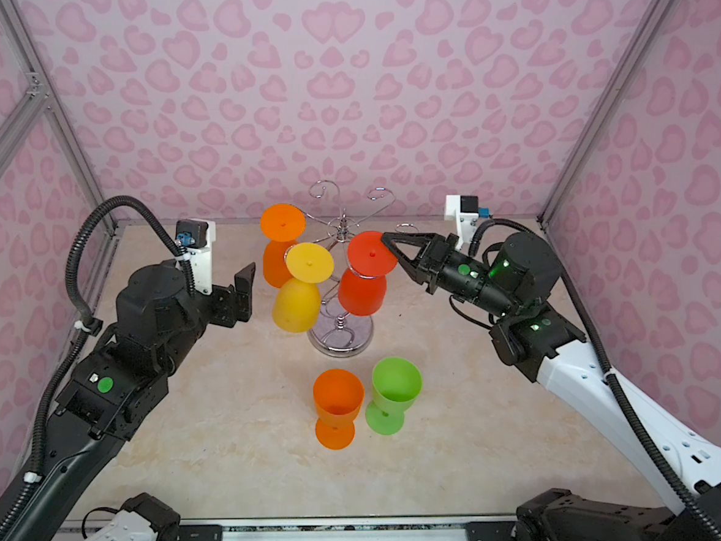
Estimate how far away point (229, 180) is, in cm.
116.0
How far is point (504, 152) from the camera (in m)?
1.111
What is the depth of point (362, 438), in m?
0.866
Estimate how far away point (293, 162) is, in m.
1.126
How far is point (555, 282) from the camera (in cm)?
54.4
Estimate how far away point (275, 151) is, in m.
1.105
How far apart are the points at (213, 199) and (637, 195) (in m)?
0.967
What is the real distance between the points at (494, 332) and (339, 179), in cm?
66.9
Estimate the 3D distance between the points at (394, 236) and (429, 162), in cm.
53.0
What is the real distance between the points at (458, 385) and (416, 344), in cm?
12.0
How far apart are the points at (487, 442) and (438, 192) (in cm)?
62.3
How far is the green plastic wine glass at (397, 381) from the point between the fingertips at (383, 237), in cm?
29.1
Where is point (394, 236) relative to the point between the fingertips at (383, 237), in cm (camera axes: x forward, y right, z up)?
-0.9, 1.5, 0.1
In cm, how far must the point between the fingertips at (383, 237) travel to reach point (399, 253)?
3.9
